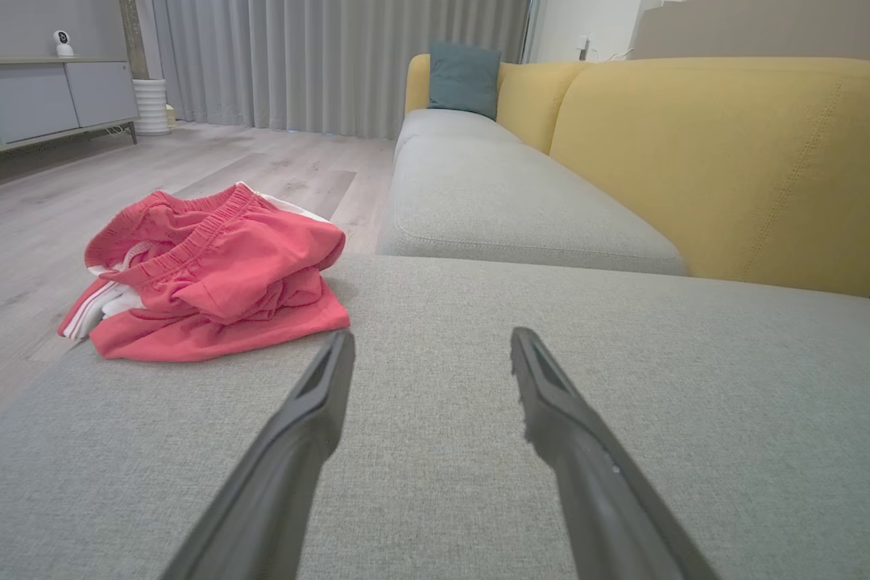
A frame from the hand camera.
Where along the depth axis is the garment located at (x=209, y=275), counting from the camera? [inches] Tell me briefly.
The camera sees the garment located at (x=209, y=275) at a depth of 11.9 in.
